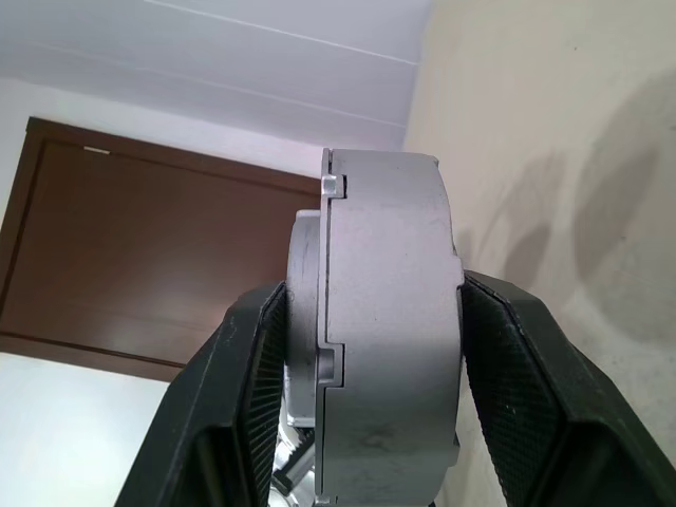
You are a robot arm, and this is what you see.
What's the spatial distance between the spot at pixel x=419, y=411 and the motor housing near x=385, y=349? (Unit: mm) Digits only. 15
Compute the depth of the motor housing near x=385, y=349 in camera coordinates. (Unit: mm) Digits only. 80
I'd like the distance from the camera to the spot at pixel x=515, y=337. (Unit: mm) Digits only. 70
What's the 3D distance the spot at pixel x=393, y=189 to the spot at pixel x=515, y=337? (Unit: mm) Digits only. 43
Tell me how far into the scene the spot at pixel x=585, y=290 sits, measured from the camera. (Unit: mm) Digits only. 202
